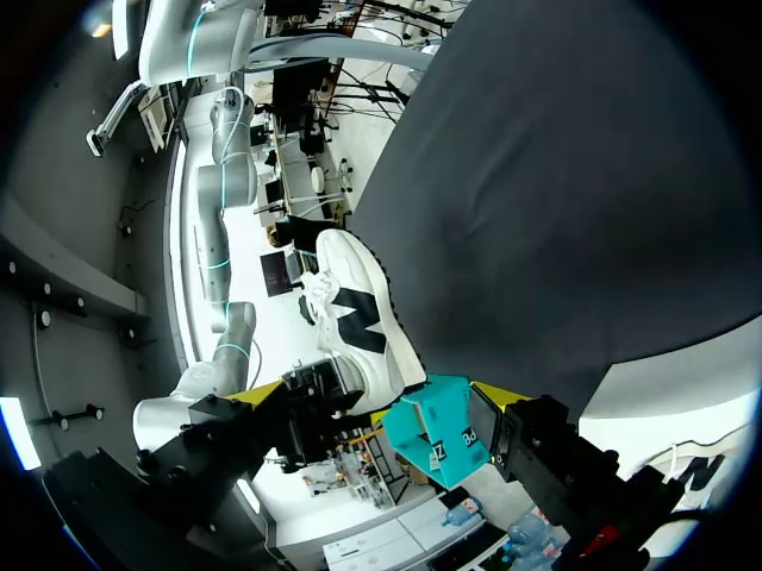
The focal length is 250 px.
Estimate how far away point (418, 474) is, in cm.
276.8
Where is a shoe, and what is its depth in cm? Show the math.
Pixel: (348, 294)
Edge pixels: (318, 334), (391, 304)
Size in the image = √((391 - 318)² + (334 - 304)²) = 79 px
Actual size ≈ 11.6 cm
Depth = focal length · actual size / size in the image = 250 · 11.6 / 79 = 36.7 cm
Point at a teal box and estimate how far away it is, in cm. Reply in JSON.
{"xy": [430, 431], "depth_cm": 52.4}
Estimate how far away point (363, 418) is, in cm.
34.5
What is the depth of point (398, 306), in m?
0.853
